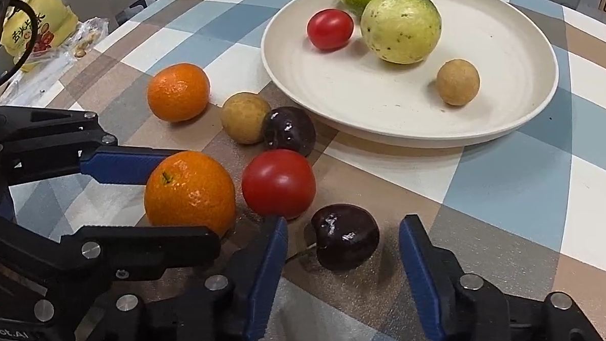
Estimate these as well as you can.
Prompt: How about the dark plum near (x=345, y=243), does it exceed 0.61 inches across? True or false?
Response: True.

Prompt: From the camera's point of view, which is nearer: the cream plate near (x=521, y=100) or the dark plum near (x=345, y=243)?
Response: I'd say the dark plum.

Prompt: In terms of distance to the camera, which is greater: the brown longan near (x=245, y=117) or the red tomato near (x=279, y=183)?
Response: Probably the brown longan.

